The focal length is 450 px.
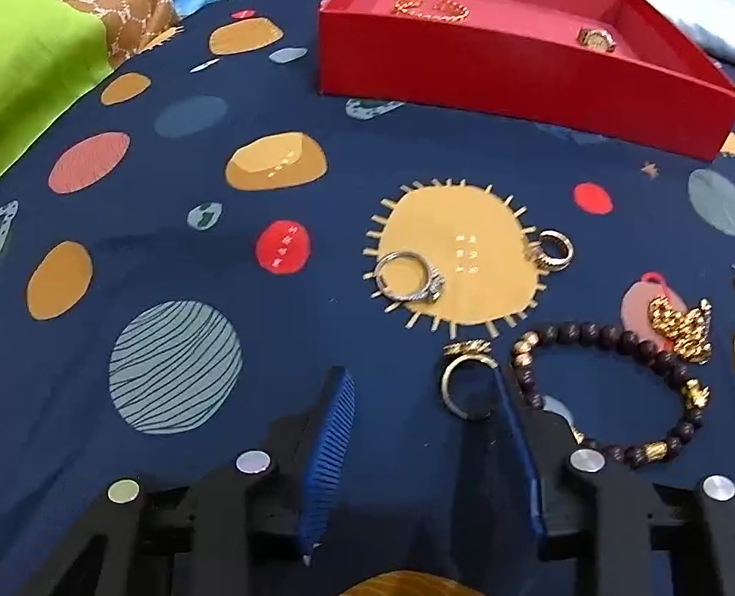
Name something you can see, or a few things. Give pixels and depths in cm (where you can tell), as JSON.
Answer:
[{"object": "gold chain", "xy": [683, 325]}, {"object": "dark bead bracelet", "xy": [625, 391]}, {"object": "small gold ring", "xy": [552, 248]}, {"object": "silver ring", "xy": [409, 277]}, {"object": "gold crown ring", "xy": [466, 377]}, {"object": "red tray", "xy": [493, 70], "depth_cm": 19.5}]

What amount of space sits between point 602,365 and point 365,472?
0.282 feet

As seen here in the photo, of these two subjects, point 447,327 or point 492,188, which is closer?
point 447,327

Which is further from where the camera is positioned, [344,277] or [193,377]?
[344,277]

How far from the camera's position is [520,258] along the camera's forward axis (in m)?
0.164

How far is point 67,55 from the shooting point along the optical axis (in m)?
0.221

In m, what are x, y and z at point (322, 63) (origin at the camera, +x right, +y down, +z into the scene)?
(-0.026, -0.120, 0.208)

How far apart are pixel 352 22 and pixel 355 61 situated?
2.2cm

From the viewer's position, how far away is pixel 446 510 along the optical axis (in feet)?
0.371

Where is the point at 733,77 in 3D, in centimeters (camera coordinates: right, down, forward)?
(38.1, -22.7, 31.3)

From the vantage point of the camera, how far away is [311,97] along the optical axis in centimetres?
22.5

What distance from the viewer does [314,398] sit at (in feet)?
0.433

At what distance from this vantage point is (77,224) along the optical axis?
0.559ft

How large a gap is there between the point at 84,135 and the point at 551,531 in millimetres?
278

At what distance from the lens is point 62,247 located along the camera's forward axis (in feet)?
0.534

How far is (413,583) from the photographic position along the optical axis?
10.1 cm

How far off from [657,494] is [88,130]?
0.296 m

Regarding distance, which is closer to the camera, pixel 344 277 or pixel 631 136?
pixel 344 277
